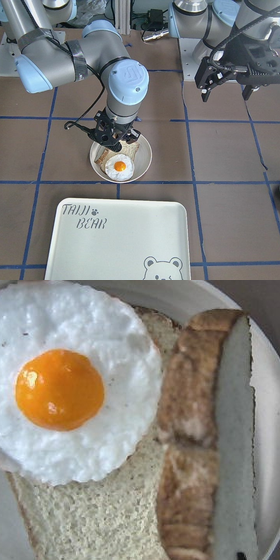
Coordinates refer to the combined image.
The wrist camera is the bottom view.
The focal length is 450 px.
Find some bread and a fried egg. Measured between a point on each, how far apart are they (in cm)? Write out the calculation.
Bread: pixel (202, 437), depth ≈ 12.2 cm
Fried egg: pixel (57, 389), depth ≈ 18.6 cm
Gap in the image plane ≈ 5.9 cm
Depth gap = 18.6 - 12.2 = 6.4 cm
Distance = √(gap in the image plane² + depth gap²) = √(5.9² + 6.4²) = 8.7 cm
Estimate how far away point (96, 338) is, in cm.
19.4
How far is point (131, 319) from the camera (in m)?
0.196
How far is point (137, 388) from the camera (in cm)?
20.2
